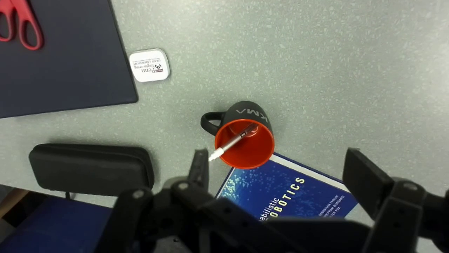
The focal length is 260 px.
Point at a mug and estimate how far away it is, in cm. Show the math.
Position in the image: (250, 153)
Opposite edges: (230, 107), (250, 168)
Size in pixels = √((250 - 230)² + (168 - 107)²) = 64 px
Real size ≈ 10.1 cm
Distance from the camera = focal length × real size / size in pixels = 260 × 10.1 / 64 = 41.0 cm
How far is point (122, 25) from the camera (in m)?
0.400
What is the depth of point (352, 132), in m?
0.450
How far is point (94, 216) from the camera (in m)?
1.420
